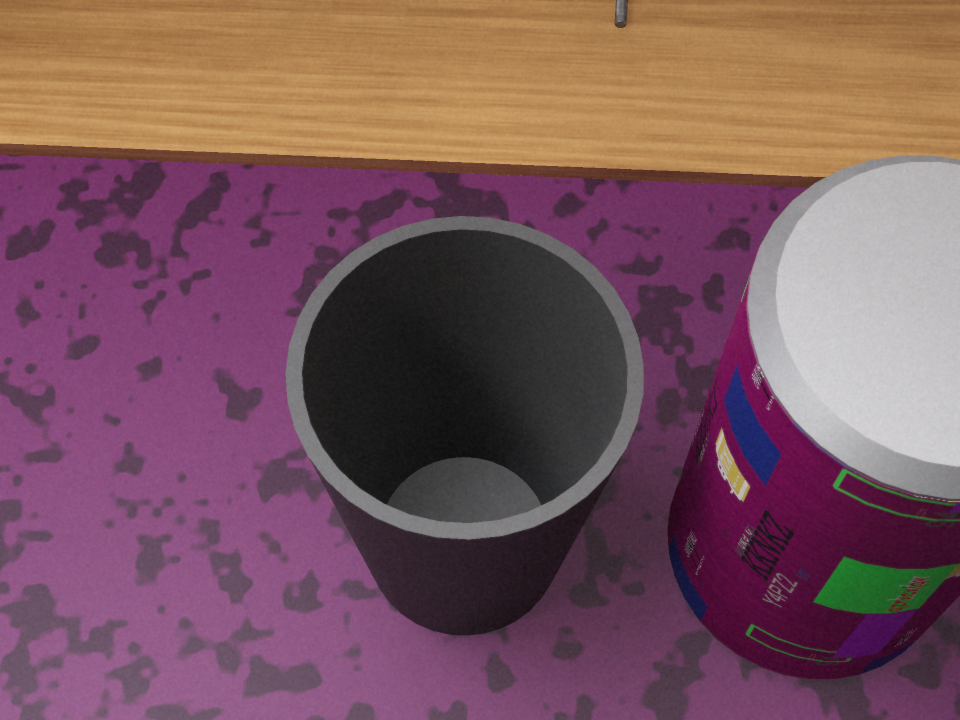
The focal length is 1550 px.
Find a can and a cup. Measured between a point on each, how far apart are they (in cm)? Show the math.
Can: at (834, 431), depth ~ 25.1 cm
Cup: at (464, 410), depth ~ 35.5 cm
Difference across the image ~ 6.1 cm
Depth difference = 35.5 - 25.1 = 10.4 cm
Straight-line distance = sqrt(difference across the image**2 + depth difference**2) = sqrt(6.1**2 + 10.4**2) = 12.1 cm
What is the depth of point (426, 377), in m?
0.340
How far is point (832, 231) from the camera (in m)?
0.266
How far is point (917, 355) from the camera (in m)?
0.255
